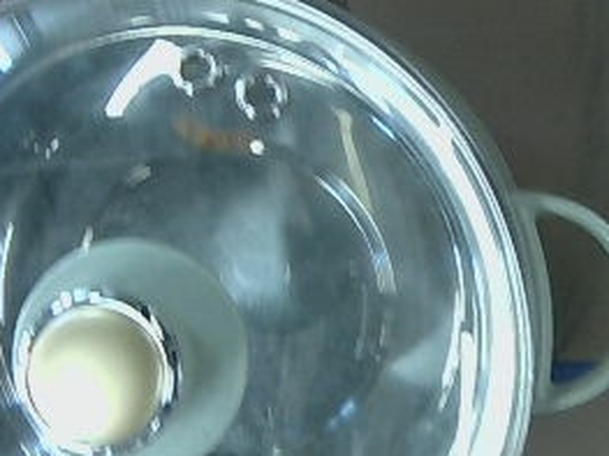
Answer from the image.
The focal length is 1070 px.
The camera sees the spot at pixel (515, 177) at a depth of 18 in.
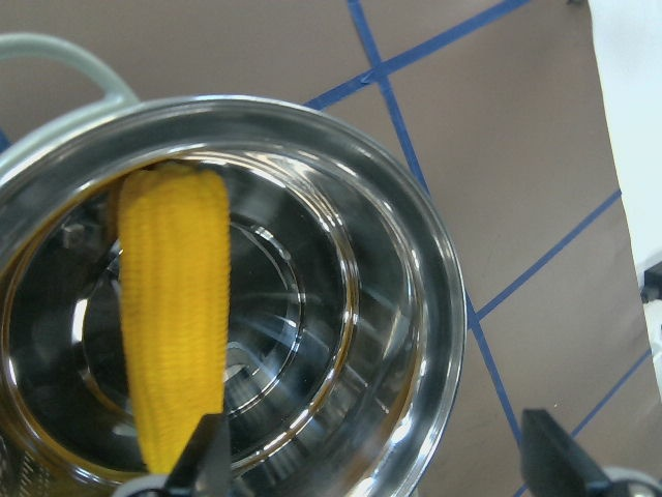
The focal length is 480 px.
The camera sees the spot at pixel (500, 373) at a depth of 19 in.
